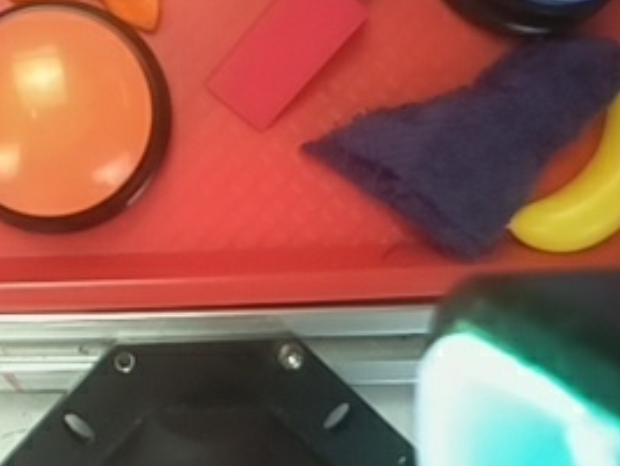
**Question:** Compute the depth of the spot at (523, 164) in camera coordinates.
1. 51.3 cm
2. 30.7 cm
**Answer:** 2

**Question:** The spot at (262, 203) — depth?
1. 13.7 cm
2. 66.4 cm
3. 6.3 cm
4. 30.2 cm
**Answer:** 4

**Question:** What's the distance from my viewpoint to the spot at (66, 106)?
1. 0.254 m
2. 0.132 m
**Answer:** 1

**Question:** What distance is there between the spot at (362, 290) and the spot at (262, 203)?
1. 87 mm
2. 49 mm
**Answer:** 2

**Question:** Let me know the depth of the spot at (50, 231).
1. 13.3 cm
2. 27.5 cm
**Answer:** 2

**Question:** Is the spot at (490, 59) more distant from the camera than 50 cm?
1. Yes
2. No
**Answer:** 2

